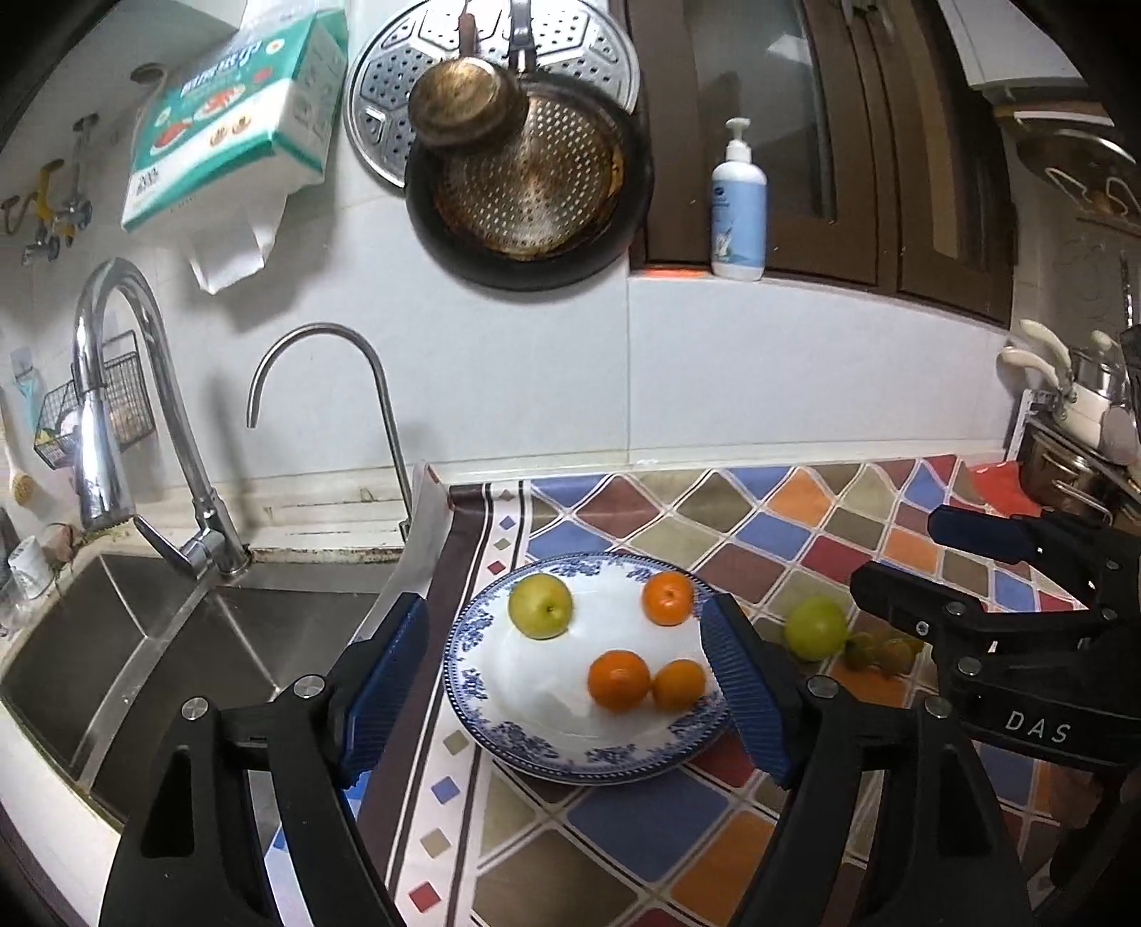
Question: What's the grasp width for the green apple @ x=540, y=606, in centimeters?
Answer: Around 5 centimeters across.

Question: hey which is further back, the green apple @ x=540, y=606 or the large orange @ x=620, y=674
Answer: It would be the green apple.

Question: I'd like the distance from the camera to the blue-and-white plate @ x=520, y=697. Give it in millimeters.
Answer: I'd estimate 270 millimeters.

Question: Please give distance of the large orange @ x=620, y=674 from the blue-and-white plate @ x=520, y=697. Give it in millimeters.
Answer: Roughly 73 millimeters in a straight line.

